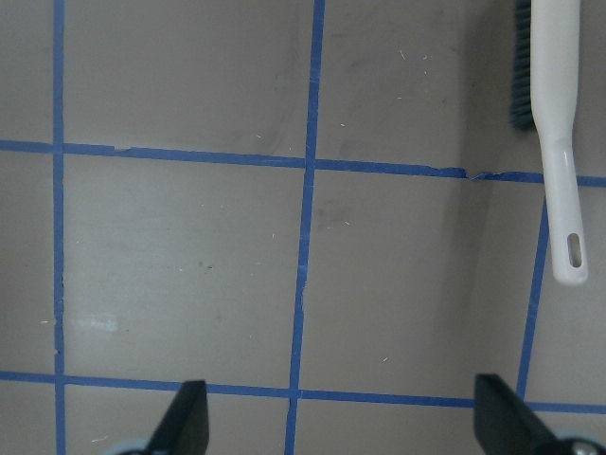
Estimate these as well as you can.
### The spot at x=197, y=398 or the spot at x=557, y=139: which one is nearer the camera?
the spot at x=197, y=398

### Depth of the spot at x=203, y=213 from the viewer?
43.3 cm

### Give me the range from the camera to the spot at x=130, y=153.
42.4 cm

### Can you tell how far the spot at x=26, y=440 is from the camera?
47.0 cm

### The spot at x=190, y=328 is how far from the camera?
45.1 cm

